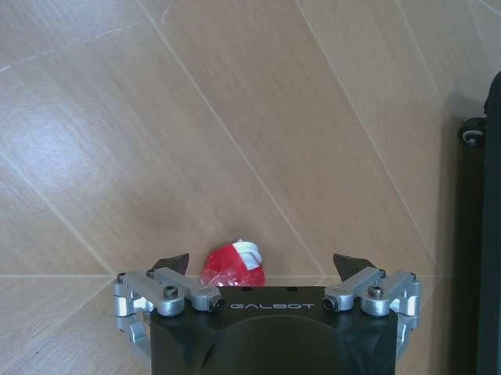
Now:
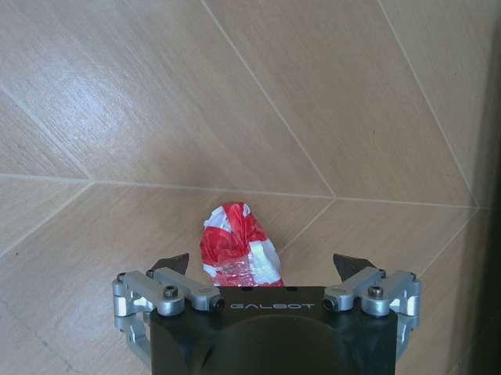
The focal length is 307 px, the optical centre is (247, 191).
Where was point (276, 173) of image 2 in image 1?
[274, 257]
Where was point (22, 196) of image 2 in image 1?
[48, 295]
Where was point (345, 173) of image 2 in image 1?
[332, 253]
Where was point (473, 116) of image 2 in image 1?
[431, 197]
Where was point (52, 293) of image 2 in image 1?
out of view
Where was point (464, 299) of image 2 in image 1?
[436, 360]
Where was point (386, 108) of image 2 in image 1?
[363, 196]
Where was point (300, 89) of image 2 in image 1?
[294, 184]
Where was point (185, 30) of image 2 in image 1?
[200, 140]
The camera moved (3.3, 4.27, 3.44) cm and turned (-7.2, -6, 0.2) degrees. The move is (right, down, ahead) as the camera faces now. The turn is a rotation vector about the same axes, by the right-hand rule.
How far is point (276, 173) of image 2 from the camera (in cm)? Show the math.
Same point in image 1: (274, 257)
Lens distortion: small
With the camera's turn undone = (274, 257) rotated by (7.2, 6, -0.2) degrees = (306, 218)
Disparity in y = 218 - 173 = 45 px
Pixels from centre = 218 - 191 = 27 px
Depth = (focal length × move down - pixels from centre × move ahead) / disparity = (307 × 4.27 - 27 × 3.44) / 45 = (1310.89 - 92.88) / 45 = 1218.01 / 45 = 27.1 cm
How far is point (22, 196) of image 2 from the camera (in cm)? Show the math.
Same point in image 1: (48, 295)
Lens distortion: small
With the camera's turn undone = (48, 295) rotated by (7.2, 6, -0.2) degrees = (97, 249)
Disparity in x = 97 - 22 = 75 px
Pixels from centre = 97 - 247 = -150 px
Depth = (focal length × move right - pixels from centre × move ahead) / disparity = (307 × 3.3 - (-150) × 3.44) / 75 = (1013.1 - (-516)) / 75 = 1529.1 / 75 = 20.4 cm
